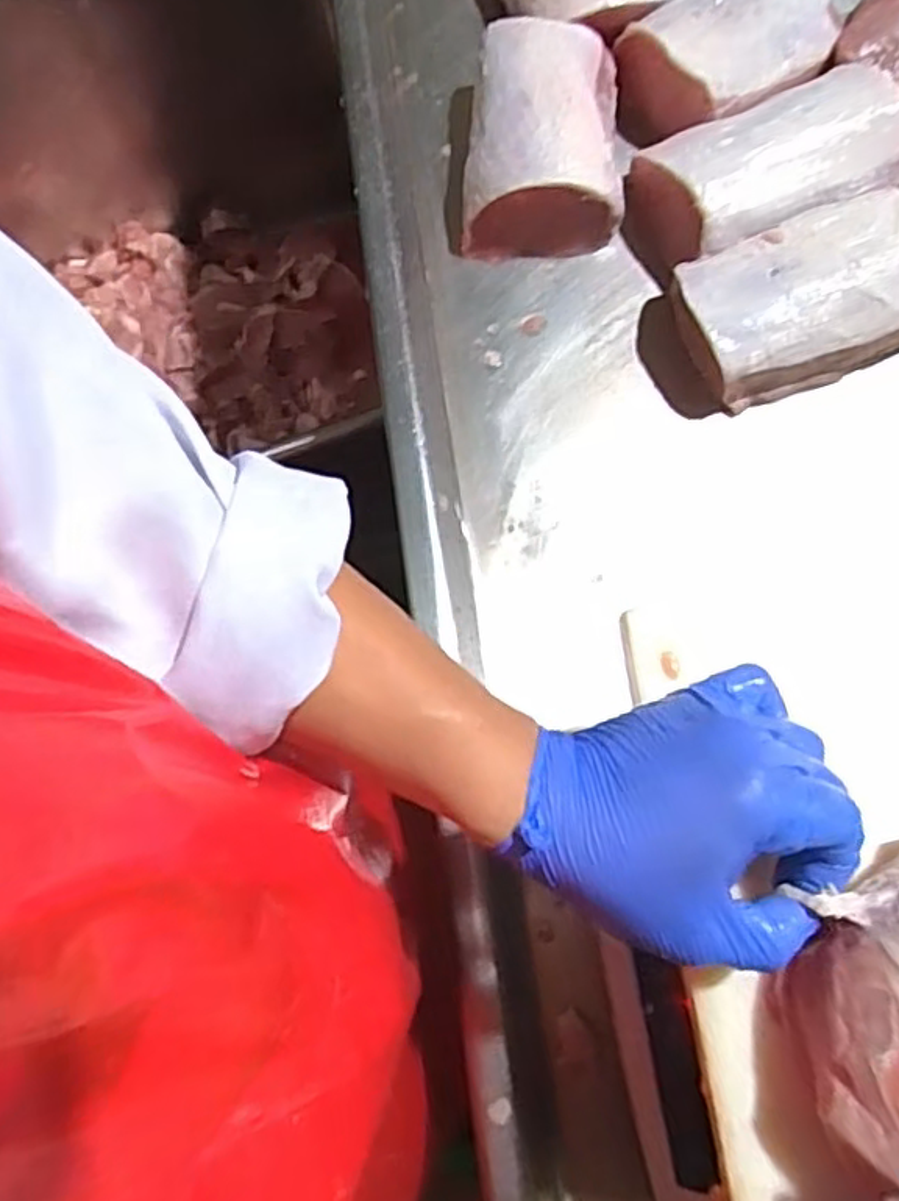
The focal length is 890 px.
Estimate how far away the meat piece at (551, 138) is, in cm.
67.0
